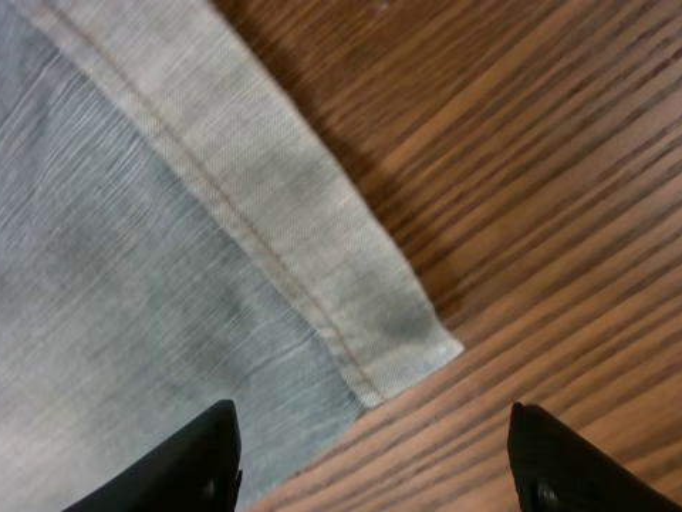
the hem at pixel <249, 201> distance (gripper tips)	6.8 centimetres
